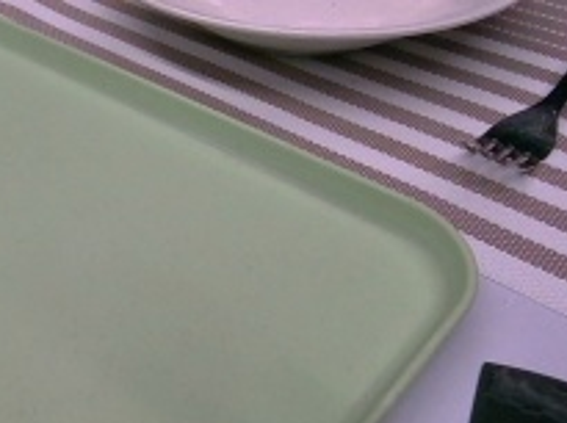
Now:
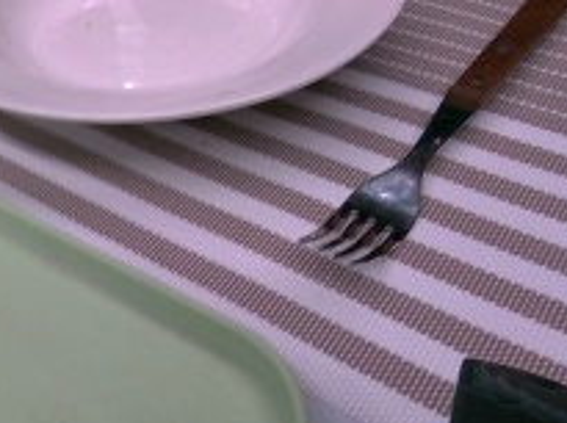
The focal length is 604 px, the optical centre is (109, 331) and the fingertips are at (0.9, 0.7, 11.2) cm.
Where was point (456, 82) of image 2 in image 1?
out of view
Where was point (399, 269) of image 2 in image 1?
[540, 186]
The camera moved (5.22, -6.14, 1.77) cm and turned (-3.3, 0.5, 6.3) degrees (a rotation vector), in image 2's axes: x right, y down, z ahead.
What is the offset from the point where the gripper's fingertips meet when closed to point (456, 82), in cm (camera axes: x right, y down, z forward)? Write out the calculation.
Match in image 1: out of view, so can't triangulate
Depth by eye ≈ 23.2 cm
Right of the camera ≈ 13.5 cm
Down from the camera ≈ -9.7 cm
From the fingertips = (right, down, depth) - fingertips = (13.5, -9.7, 23.2) - (0.9, 0.7, 11.2) = (12.6, -10.4, 12.0) cm
Between the fingers? no
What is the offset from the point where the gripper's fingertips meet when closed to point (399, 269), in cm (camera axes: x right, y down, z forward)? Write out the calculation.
Match in image 1: (540, 186)
Lens distortion: small
Without the rotation = (540, 186) rotated by (3.3, -0.5, -6.3) degrees = (519, 103)
Parallax in y = 103 - 269 = -166 px
Pixels from centre = 103 - 331 = -228 px
Depth = (focal length * move down - pixels from centre * move ahead) / parallax = (604 * (-6.14) - (-228) * 1.77) / (-166) = (-3708.56 - (-403.56)) / (-166) = -3305 / (-166) = 19.9 cm
Right of the camera = (x - centre x) * depth / focal length = (399 - 109) * 19.9 / 604 = 9.6 cm
Down from the camera = (y - centre y) * depth / focal length = (269 - 331) * 19.9 / 604 = -2.0 cm
From the fingertips = (right, down, depth) - fingertips = (9.6, -2.0, 19.9) - (0.9, 0.7, 11.2) = (8.7, -2.7, 8.7) cm
Between the fingers? no
